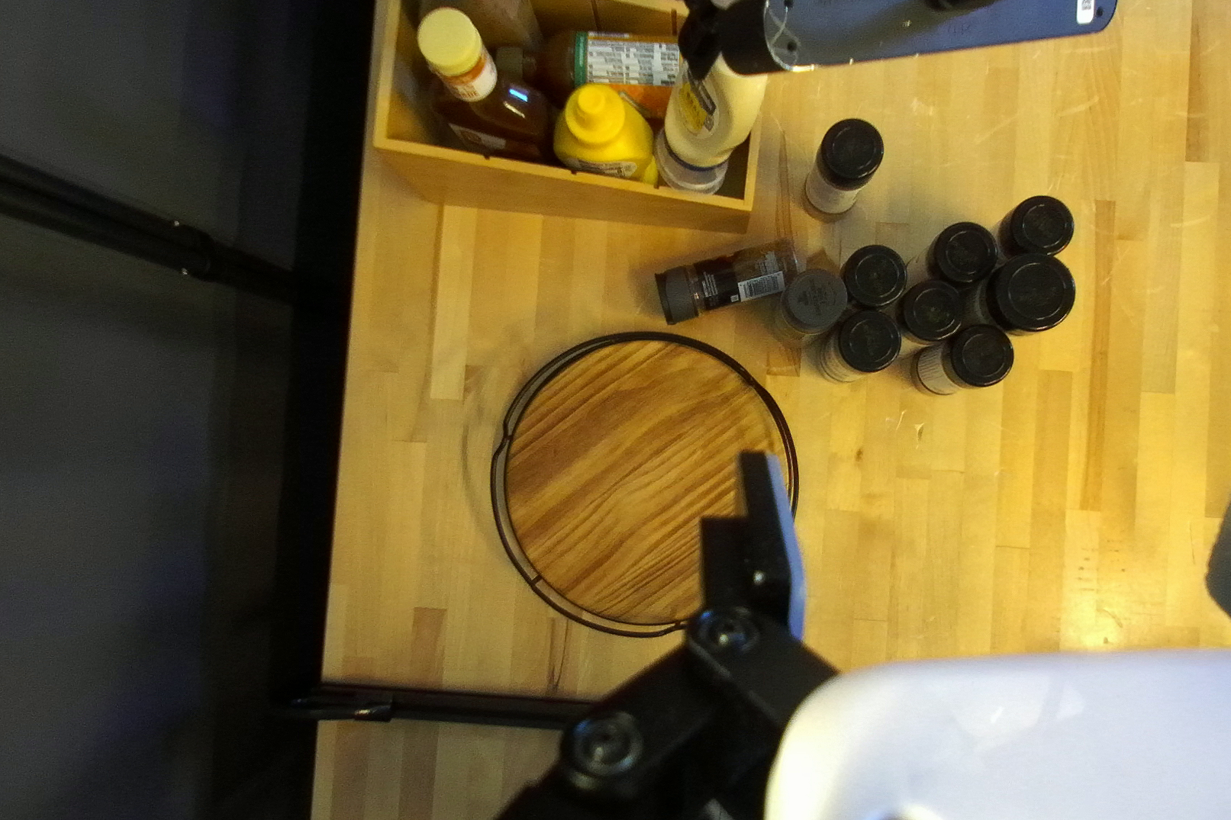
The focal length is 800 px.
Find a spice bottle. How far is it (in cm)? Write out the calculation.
Position in the image: (713, 283)
Endpoints: (660, 300), (797, 259)
Size in the image = √((797 - 660)² + (300 - 259)²) = 143 px
Actual size ≈ 11.4 cm
Depth = focal length × actual size / size in the image = 800 × 11.4 / 143 = 63.8 cm
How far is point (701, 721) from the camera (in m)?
0.099
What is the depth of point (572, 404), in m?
0.649
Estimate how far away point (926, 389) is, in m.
0.656
